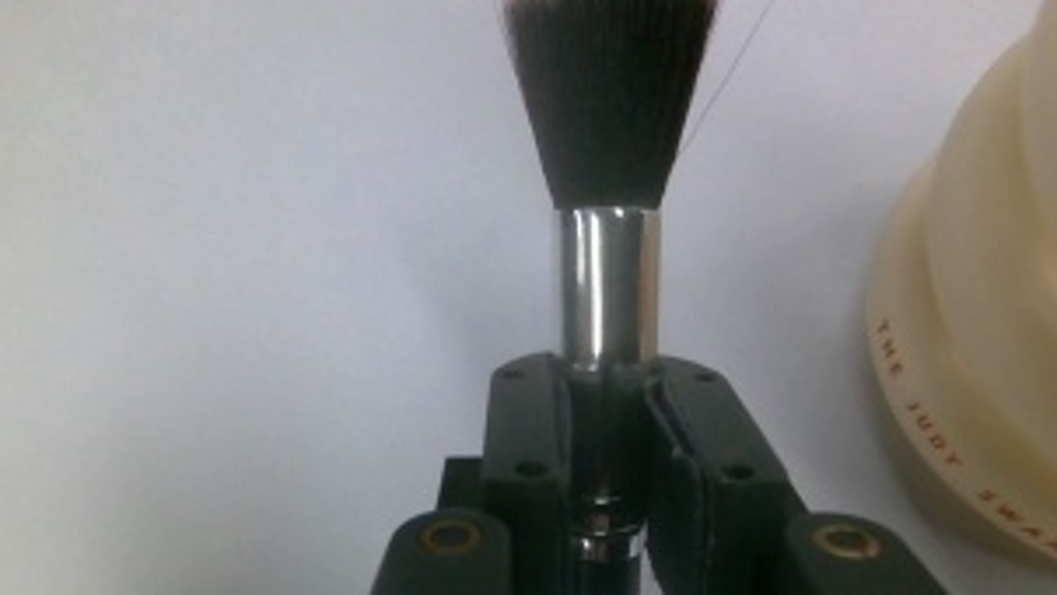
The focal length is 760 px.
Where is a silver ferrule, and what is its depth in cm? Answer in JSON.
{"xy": [603, 236], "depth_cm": 8.3}
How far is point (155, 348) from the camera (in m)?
0.19
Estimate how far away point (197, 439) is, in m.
0.18
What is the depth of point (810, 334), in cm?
17.4
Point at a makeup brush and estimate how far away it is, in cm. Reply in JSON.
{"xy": [610, 15], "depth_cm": 7.6}
